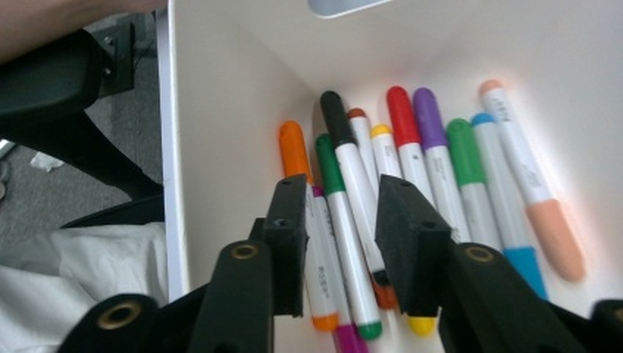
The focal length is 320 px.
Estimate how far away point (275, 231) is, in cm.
7.3
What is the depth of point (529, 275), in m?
0.177
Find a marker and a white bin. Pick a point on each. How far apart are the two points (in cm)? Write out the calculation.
Marker: at (544, 211), depth ≈ 18.5 cm
White bin: at (260, 55), depth ≈ 16.9 cm
Difference across the image ≈ 18.3 cm
Depth difference = 18.5 − 16.9 = 1.6 cm
Total distance = √(difference across the image² + depth difference²) = √(18.3² + 1.6²) = 18.4 cm
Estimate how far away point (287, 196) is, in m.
0.089
